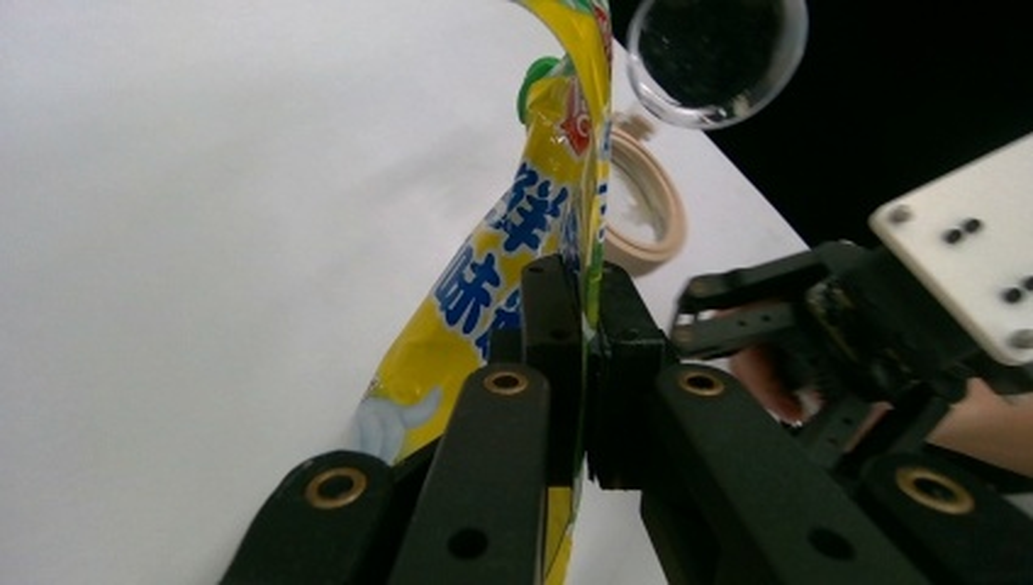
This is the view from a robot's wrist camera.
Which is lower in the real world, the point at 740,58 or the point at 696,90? The point at 696,90.
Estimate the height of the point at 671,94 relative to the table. 0.114 meters.
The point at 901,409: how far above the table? 0.141 meters.
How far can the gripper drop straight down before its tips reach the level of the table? 0.153 meters.
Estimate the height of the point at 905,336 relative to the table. 0.164 meters.
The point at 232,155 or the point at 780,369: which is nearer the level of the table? The point at 232,155.
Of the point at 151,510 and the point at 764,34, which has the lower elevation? The point at 151,510.
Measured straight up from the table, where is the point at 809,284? 0.134 meters.
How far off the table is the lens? 0.232 meters.
